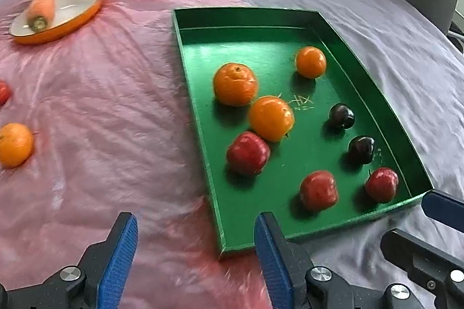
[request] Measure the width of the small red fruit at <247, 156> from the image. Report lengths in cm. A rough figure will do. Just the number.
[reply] 3
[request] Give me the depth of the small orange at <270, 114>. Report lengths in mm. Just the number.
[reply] 241
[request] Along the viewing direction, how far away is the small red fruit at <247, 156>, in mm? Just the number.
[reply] 223
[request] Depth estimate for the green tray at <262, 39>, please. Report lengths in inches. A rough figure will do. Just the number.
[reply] 14
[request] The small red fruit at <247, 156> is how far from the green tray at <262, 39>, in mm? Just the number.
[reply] 209
